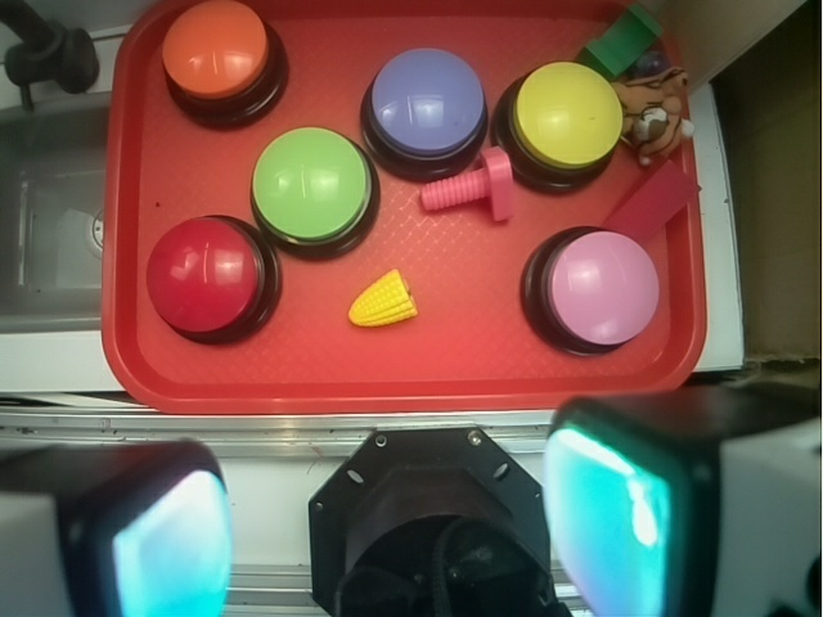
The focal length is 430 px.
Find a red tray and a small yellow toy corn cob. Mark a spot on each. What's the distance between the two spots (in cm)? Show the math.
Red tray: pixel (386, 373), depth ≈ 28.8 cm
Small yellow toy corn cob: pixel (383, 302), depth ≈ 26.8 cm
Gap across the image ≈ 4.7 cm
Depth gap = 28.8 - 26.8 = 2.0 cm
Total distance = √(gap across the image² + depth gap²) = √(4.7² + 2.0²) = 5.1 cm
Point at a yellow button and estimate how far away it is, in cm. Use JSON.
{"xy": [566, 116], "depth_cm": 26.3}
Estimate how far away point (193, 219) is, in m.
0.259
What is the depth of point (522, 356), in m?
0.292
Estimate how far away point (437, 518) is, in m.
0.190
